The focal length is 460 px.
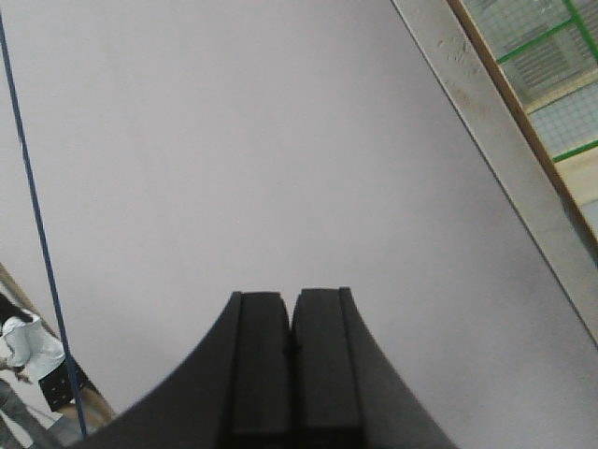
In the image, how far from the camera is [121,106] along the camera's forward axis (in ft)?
1.534

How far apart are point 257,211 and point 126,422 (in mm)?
381

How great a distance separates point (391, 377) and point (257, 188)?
371 mm

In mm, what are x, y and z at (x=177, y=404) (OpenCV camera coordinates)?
(-18, 32, 75)

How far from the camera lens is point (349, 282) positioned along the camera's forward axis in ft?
1.432

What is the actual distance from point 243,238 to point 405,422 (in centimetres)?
39.9

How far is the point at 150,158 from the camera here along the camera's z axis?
1.533 ft

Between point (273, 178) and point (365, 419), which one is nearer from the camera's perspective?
point (365, 419)

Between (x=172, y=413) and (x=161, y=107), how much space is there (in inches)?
16.62

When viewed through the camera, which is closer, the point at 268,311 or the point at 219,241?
the point at 268,311

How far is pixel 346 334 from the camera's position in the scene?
0.309ft

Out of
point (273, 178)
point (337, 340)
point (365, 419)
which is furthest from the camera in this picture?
point (273, 178)

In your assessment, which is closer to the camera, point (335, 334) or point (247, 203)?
point (335, 334)

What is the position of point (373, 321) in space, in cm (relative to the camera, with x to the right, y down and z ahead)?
(7.8, 10.8, 42.7)

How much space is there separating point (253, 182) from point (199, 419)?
1.254ft

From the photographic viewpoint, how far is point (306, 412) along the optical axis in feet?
0.239

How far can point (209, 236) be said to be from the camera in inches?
18.60

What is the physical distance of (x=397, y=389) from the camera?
0.079 meters

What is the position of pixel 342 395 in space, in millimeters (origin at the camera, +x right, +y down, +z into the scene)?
(9, 31, 76)

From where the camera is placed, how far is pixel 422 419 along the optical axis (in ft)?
0.238

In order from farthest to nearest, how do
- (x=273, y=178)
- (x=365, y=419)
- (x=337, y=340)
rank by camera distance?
(x=273, y=178) → (x=337, y=340) → (x=365, y=419)

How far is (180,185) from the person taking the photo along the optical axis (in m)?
0.465
